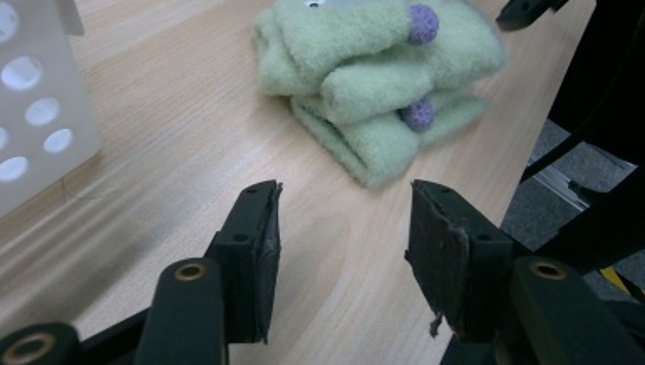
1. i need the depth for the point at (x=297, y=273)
13.9 centimeters
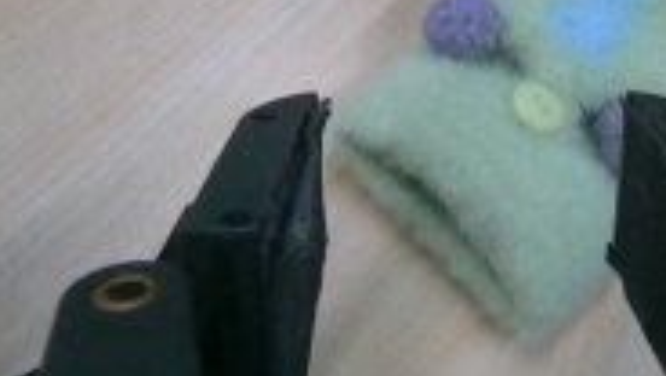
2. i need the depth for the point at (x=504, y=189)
13.9 centimeters
